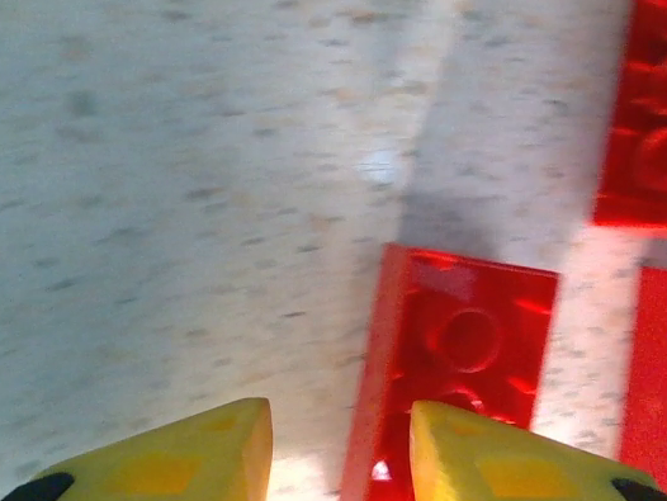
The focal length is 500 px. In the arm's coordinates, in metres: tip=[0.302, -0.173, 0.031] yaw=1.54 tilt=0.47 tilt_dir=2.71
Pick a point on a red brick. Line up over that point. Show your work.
Red brick: pixel (454, 372)
Going straight down, the gripper lands at: (323, 390)
Gap right in the image ≈ 0.022 m
Gap up in the image ≈ 0.011 m
Image right, in the arm's axes = (cos(yaw), sin(yaw)) = (cos(1.54), sin(1.54)) = (0.031, 1.000)
Image up, in the arm's axes = (-sin(yaw), cos(yaw)) = (-1.000, 0.031)
Move = gap right * image right + gap up * image up = 0.022 * (0.031, 1.000) + 0.011 * (-1.000, 0.031) = (-0.010, 0.022) m
Target = tip + move = (0.302, -0.173) + (-0.010, 0.022) = (0.292, -0.151) m
Length of the move = sqrt((-0.010)^2 + 0.022^2) = 0.024 m
Lined up before moving (within 0.02 m)? 0.024 >= 0.02, so no
